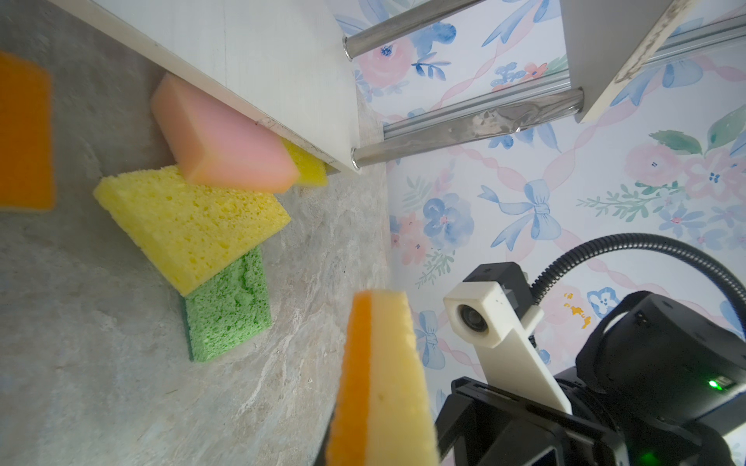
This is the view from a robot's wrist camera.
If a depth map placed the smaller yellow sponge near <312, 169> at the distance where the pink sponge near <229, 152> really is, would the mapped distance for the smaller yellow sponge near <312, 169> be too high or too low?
too low

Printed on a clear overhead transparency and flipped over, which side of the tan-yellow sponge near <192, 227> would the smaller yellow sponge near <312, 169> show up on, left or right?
left

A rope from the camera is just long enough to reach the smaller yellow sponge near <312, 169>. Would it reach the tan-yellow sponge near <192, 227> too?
yes

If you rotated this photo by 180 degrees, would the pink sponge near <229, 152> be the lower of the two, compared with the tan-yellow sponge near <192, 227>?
yes

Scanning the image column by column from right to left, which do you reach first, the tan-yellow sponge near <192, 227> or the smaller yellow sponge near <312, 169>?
the smaller yellow sponge

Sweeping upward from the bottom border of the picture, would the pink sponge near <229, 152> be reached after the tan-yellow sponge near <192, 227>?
yes

